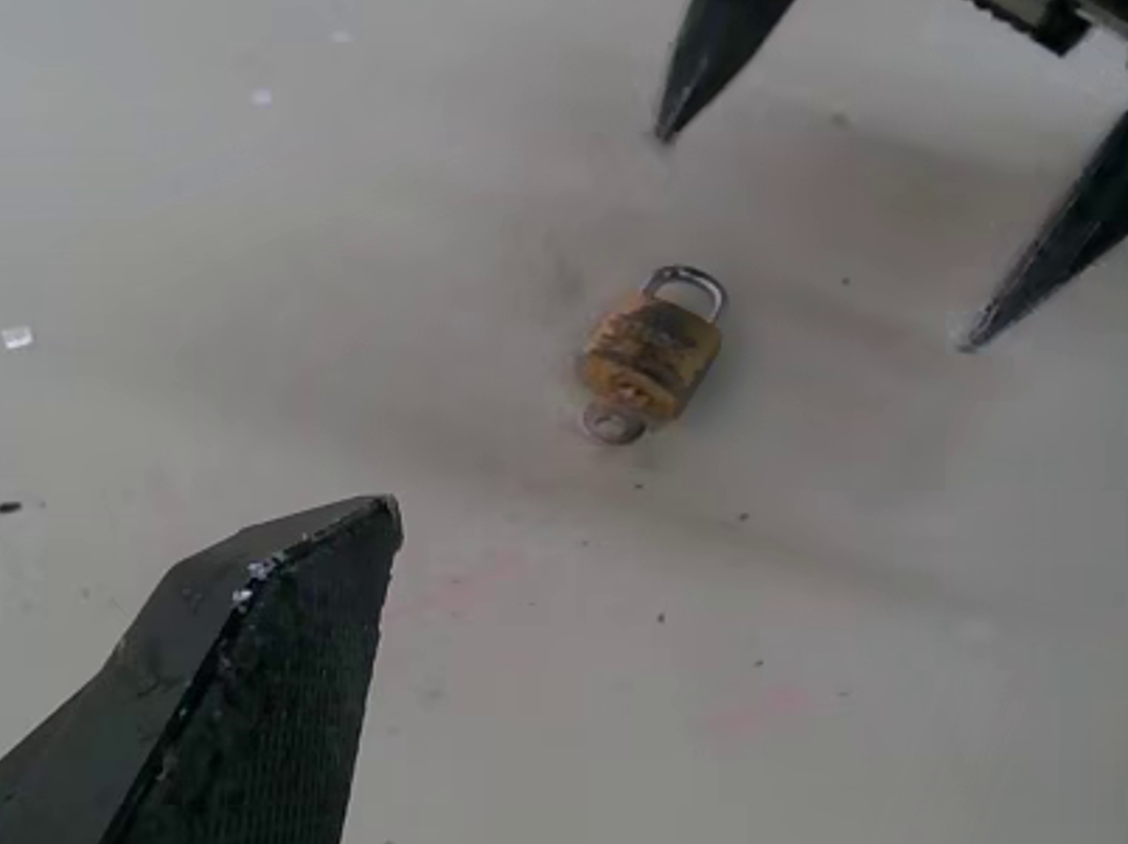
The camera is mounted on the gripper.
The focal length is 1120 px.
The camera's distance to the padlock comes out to 222 mm.
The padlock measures 23 mm across.
